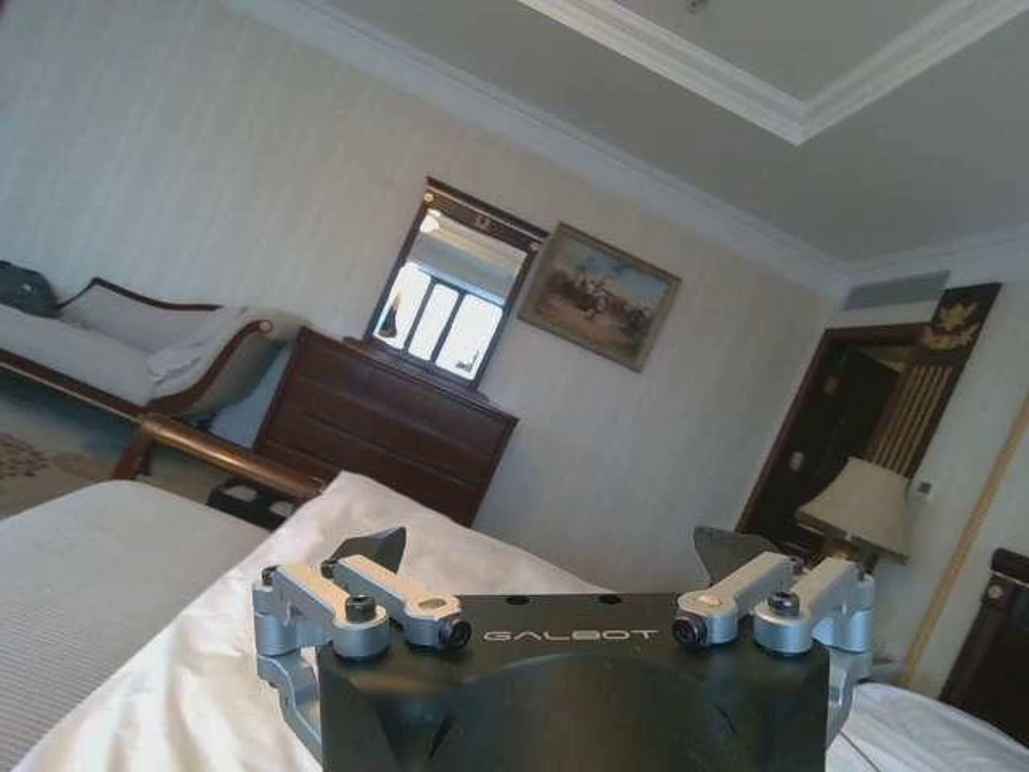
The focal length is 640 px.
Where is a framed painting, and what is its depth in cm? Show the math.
Location: (600, 296)
Opposite edges: (533, 267), (660, 326)
Size in pixels = sqrt((660 - 533)^2 + (326 - 267)^2) = 140 px
Physical size ≈ 82.7 cm
Depth = focal length * physical size / size in pixels = 640 * 82.7 / 140 = 378.1 cm
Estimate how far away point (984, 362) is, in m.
2.605
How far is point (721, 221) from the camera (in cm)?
375.6
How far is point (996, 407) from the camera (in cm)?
246.0
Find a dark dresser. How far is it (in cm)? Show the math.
Location: (385, 425)
Opposite edges: (279, 386), (493, 475)
Size in pixels = sqrt((493 - 279)^2 + (475 - 386)^2) = 232 px
Physical size ≈ 114.1 cm
Depth = focal length * physical size / size in pixels = 640 * 114.1 / 232 = 314.8 cm
